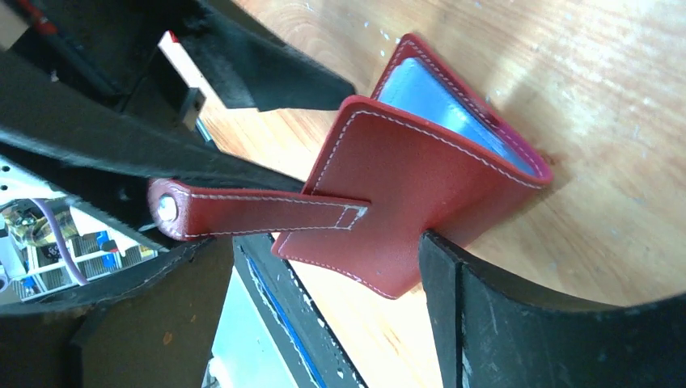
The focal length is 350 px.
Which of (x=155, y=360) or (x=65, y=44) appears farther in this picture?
(x=65, y=44)

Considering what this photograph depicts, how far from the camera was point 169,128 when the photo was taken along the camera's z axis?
0.159 m

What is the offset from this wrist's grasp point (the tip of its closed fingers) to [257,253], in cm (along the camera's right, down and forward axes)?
(-8.0, 4.7, 21.6)

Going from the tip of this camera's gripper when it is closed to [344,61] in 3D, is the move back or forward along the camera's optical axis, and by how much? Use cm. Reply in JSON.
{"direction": "forward", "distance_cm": 4.0}

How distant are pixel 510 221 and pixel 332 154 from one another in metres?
0.074

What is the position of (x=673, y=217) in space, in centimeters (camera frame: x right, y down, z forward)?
(9.2, 0.7, 9.5)

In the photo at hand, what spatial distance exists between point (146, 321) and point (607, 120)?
137 mm

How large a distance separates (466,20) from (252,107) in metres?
0.115

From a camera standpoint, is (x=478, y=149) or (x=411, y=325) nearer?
(x=478, y=149)

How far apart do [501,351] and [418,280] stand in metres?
0.092

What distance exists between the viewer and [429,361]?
0.189 m

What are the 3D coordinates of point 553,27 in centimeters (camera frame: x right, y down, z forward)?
(6.7, -5.1, 10.7)

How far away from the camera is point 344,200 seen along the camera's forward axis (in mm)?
132

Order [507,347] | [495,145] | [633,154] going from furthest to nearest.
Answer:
[495,145], [633,154], [507,347]

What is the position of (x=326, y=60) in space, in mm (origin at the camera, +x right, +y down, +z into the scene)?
(-8, -77, 202)

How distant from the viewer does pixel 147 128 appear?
11.1 centimetres

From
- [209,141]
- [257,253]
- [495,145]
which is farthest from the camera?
[209,141]

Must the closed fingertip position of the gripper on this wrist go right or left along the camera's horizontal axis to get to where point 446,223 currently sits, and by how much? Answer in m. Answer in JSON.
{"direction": "right", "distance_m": 0.048}

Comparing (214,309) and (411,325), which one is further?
(411,325)

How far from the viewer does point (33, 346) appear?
0.172 ft

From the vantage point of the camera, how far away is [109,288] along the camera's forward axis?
82mm

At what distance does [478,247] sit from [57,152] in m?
0.151

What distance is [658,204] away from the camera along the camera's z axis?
0.097m

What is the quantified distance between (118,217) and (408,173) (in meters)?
0.105

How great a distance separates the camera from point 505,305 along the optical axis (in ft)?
0.235

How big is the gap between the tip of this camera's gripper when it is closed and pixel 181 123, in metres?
0.088

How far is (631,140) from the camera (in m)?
0.098
